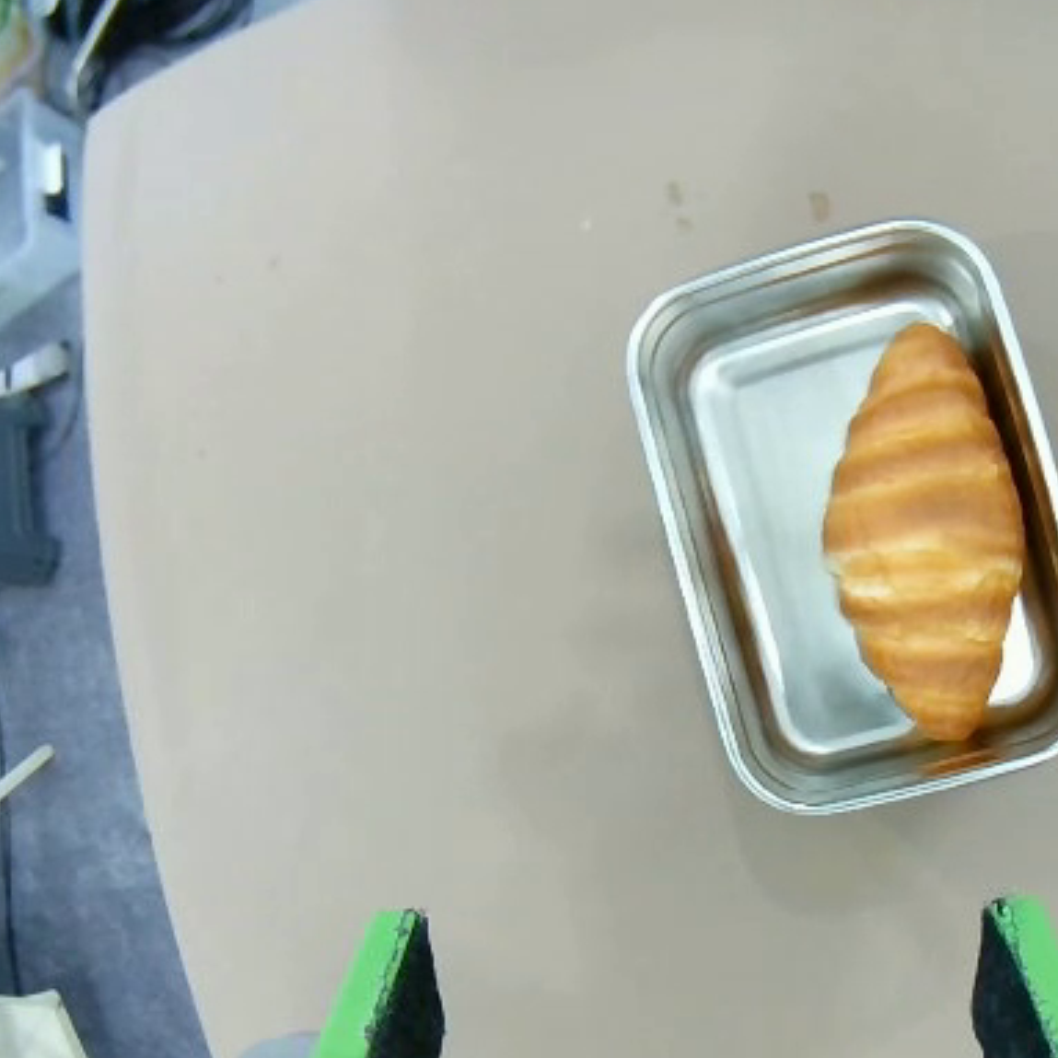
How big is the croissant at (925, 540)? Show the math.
Real span ~ 12.9 cm
Edges: (875, 372), (980, 721)
Apparent span = sqrt((980 - 875)**2 + (721 - 372)**2) = 364 px
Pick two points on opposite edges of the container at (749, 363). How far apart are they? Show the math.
Real span ~ 12.8 cm
Edges: (678, 569), (1054, 468)
Apparent span = sqrt((1054 - 678)**2 + (569 - 468)**2) = 389 px
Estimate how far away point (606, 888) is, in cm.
40.8
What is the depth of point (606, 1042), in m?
0.414
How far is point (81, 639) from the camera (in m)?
1.520
